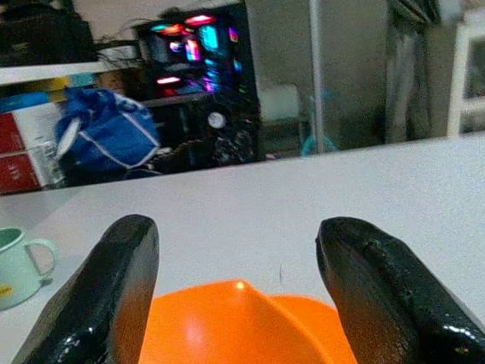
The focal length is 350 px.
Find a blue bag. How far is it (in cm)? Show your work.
Location: (106, 130)
Edge pixels: (55, 130), (155, 130)
Apparent size = 155 - 55 = 100 px
Physical size ≈ 26.2 cm
Distance = focal length · physical size / apparent size = 350 · 26.2 / 100 = 91.7 cm
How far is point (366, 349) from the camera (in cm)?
7.6
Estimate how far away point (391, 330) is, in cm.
6.4
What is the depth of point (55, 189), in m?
0.934
